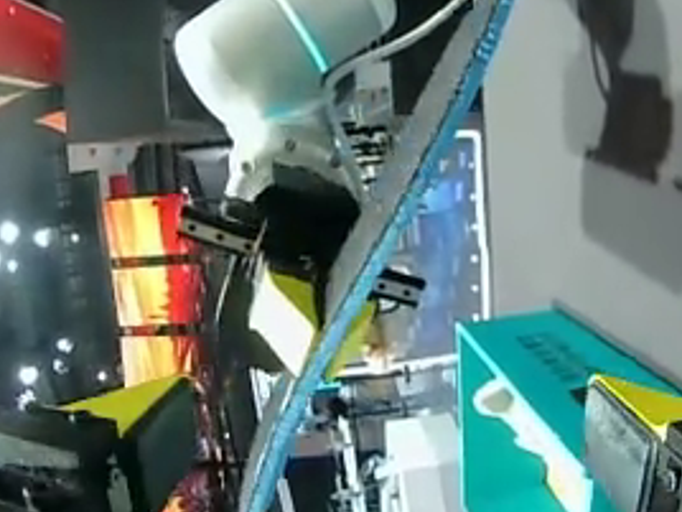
Q: What depth would a depth sensor at the camera report for the spot at pixel [136, 220] (metres)? No need to be exact. Return JSON.
A: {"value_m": 6.1}
Q: What depth would a depth sensor at the camera report for the spot at pixel [372, 87] (metres)? No need to be exact. Return JSON.
A: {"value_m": 2.3}
Q: What depth would a depth sensor at the camera report for the spot at pixel [115, 235] (metres)? No need to be exact. Return JSON.
A: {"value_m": 6.1}
Q: What depth would a depth sensor at the camera report for the spot at pixel [578, 166] (metres)? No need to be exact. Return JSON.
A: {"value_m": 0.6}
